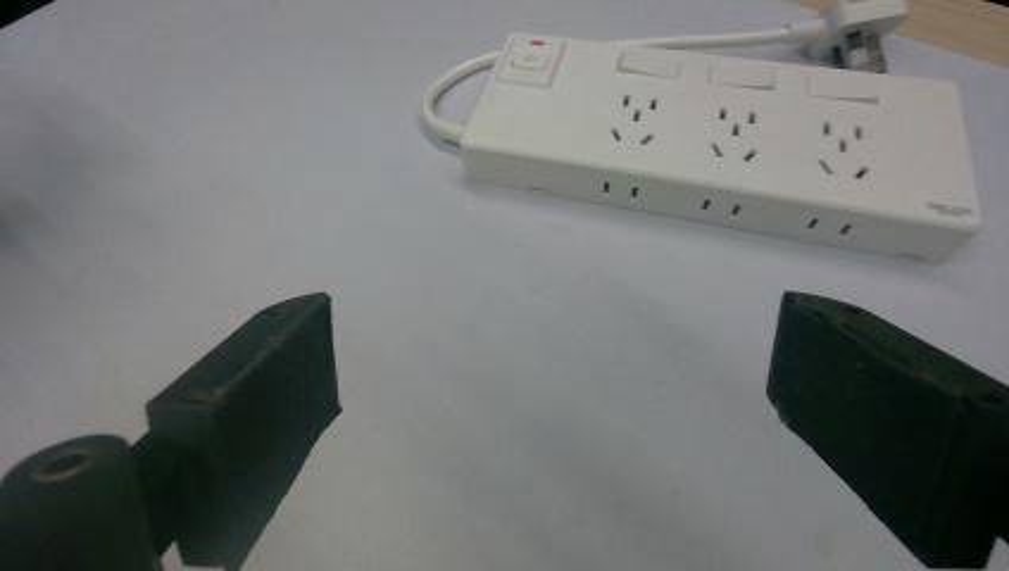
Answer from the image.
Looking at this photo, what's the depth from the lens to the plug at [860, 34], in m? 0.257 m
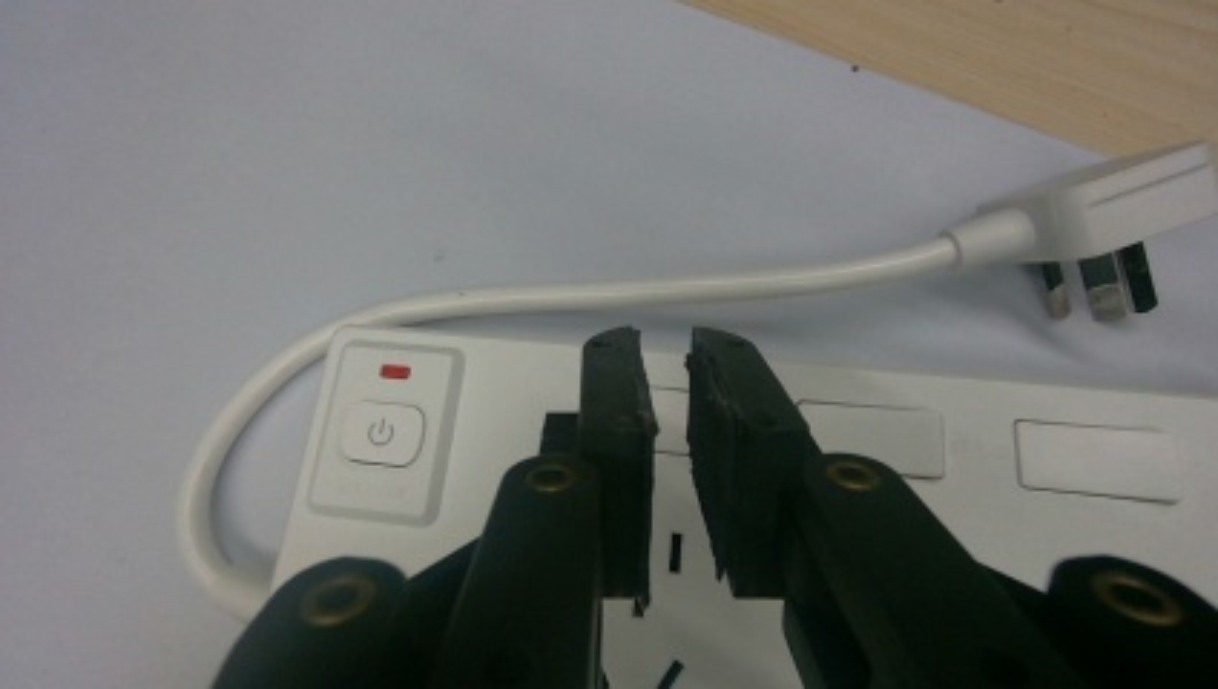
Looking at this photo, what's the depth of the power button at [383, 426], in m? 0.135 m
